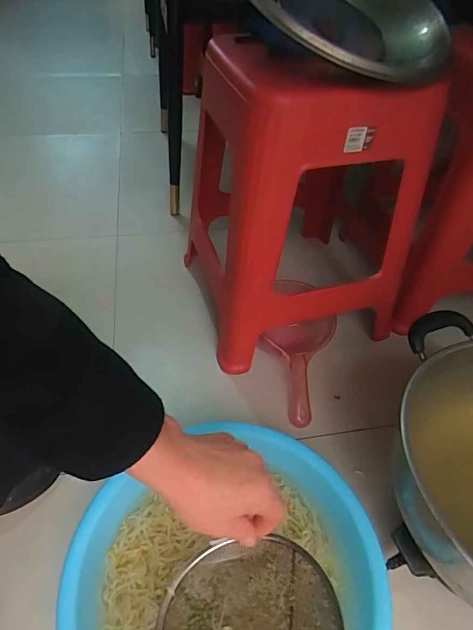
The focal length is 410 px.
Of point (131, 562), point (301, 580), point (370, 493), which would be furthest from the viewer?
point (370, 493)

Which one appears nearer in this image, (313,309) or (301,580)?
(301,580)

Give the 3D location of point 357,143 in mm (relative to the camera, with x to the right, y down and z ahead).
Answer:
(156, -222, 527)

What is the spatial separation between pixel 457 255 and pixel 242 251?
411mm

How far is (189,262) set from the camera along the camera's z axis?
36.58 inches

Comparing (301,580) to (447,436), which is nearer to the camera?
(301,580)

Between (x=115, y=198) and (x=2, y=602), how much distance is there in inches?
36.52

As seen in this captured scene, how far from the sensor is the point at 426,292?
0.80 metres

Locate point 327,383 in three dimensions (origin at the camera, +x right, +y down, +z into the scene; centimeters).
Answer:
(16.7, 12.6, 74.7)

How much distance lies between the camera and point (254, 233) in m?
0.63

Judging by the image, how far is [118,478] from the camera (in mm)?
497

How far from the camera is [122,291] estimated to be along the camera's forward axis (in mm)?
941

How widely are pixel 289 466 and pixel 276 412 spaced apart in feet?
0.54

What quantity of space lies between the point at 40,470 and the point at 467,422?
1.916 feet

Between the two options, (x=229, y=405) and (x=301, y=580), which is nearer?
(x=301, y=580)

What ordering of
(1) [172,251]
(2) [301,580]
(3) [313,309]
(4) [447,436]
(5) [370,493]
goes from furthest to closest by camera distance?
(1) [172,251] → (3) [313,309] → (5) [370,493] → (4) [447,436] → (2) [301,580]

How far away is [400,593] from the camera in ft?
1.72

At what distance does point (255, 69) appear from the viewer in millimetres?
633

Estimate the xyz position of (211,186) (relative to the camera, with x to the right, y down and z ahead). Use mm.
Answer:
(-53, -271, 856)

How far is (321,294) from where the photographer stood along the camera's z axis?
2.244 ft

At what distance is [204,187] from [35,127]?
36.09 inches

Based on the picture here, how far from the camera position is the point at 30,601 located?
0.51 meters

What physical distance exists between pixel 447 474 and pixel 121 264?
0.79m
